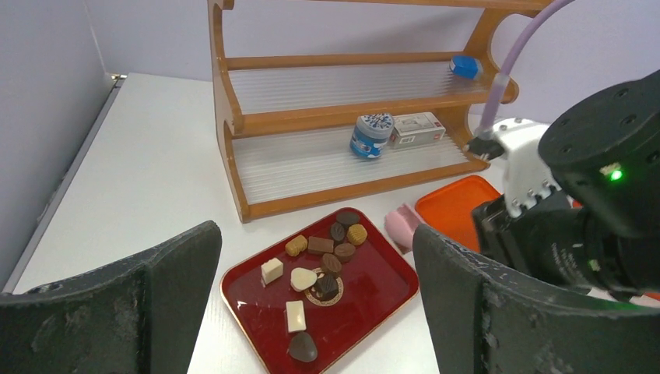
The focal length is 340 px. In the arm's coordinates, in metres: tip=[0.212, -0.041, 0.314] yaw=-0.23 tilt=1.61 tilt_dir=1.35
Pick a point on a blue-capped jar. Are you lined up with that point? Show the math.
Blue-capped jar: pixel (374, 125)
Where the gripper would land if lowered straight down: below the picture
Gap right in the picture ≈ 0.127 m
Gap up in the picture ≈ 0.372 m
Picture right, in the arm's axes = (cos(yaw), sin(yaw)) = (cos(-0.23), sin(-0.23)) = (0.974, -0.228)
Picture up, in the arm's axes = (-sin(yaw), cos(yaw)) = (0.228, 0.974)
Move = gap right * picture right + gap up * picture up = 0.127 * (0.974, -0.228) + 0.372 * (0.228, 0.974) = (0.209, 0.333) m
Goal = tip + move = (0.212, -0.041) + (0.209, 0.333) = (0.421, 0.292) m
Length of the move = sqrt(0.209^2 + 0.333^2) = 0.393 m
Lined up (within 0.02 m)? 0.393 >= 0.02, so no
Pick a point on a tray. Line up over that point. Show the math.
Tray: pixel (379, 276)
Where the gripper would land if lowered straight down: below the picture
Gap right in the picture ≈ 0.143 m
Gap up in the picture ≈ 0.139 m
Picture right, in the arm's axes = (cos(yaw), sin(yaw)) = (cos(-0.23), sin(-0.23)) = (0.974, -0.228)
Picture up, in the arm's axes = (-sin(yaw), cos(yaw)) = (0.228, 0.974)
Move = gap right * picture right + gap up * picture up = 0.143 * (0.974, -0.228) + 0.139 * (0.228, 0.974) = (0.171, 0.103) m
Goal = tip + move = (0.212, -0.041) + (0.171, 0.103) = (0.383, 0.062) m
Length of the move = sqrt(0.171^2 + 0.103^2) = 0.200 m
Lined up before moving (within 0.02 m)? 0.200 >= 0.02, so no
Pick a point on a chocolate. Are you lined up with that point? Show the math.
Chocolate: pixel (319, 245)
Where the gripper would land if lowered straight down: below the picture
Gap right in the picture ≈ 0.052 m
Gap up in the picture ≈ 0.169 m
Picture right, in the arm's axes = (cos(yaw), sin(yaw)) = (cos(-0.23), sin(-0.23)) = (0.974, -0.228)
Picture up, in the arm's axes = (-sin(yaw), cos(yaw)) = (0.228, 0.974)
Move = gap right * picture right + gap up * picture up = 0.052 * (0.974, -0.228) + 0.169 * (0.228, 0.974) = (0.089, 0.153) m
Goal = tip + move = (0.212, -0.041) + (0.089, 0.153) = (0.301, 0.112) m
Length of the move = sqrt(0.089^2 + 0.153^2) = 0.177 m
Lined up (within 0.02 m)? 0.177 >= 0.02, so no
